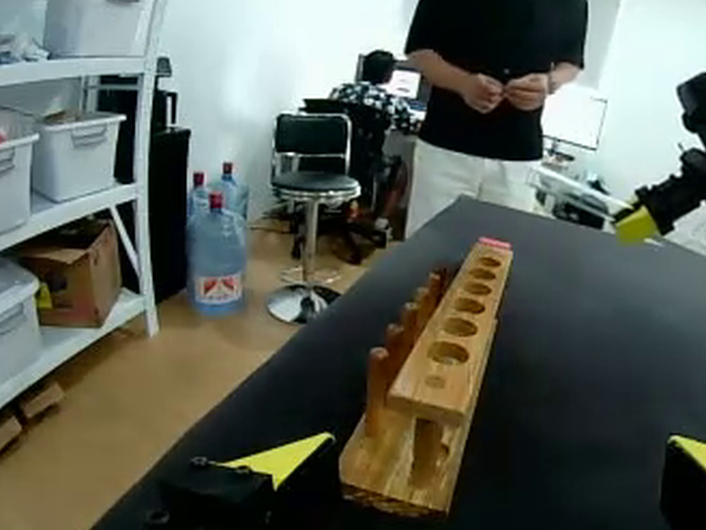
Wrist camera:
The photo places the spot at pixel column 578, row 164 at a depth of 8.4 ft.
From where the picture was taken, the spot at pixel column 247, row 355 is about 5.4 ft away.
Between the spot at pixel column 368, row 146 and the spot at pixel column 385, row 284, the one more in the foreground is the spot at pixel column 385, row 284.
Seen from the camera, the spot at pixel column 425, row 271 lies at a depth of 1.8 ft.
The photo places the spot at pixel column 162, row 99 at a depth of 5.7 ft.
In this image, the depth of the spot at pixel column 213, row 52 is roughly 6.9 ft.
